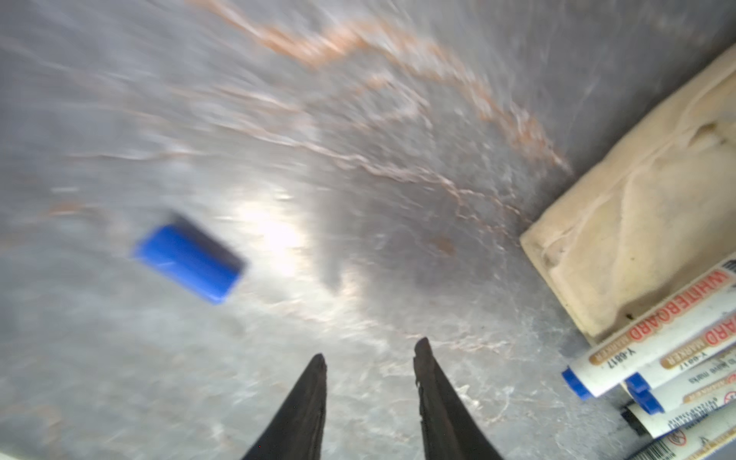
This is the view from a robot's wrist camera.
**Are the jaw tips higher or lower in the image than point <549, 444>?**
Higher.

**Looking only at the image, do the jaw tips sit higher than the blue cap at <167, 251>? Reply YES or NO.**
NO.

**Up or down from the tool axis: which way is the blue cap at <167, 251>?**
Up.

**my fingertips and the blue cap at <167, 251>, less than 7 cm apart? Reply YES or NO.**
NO.

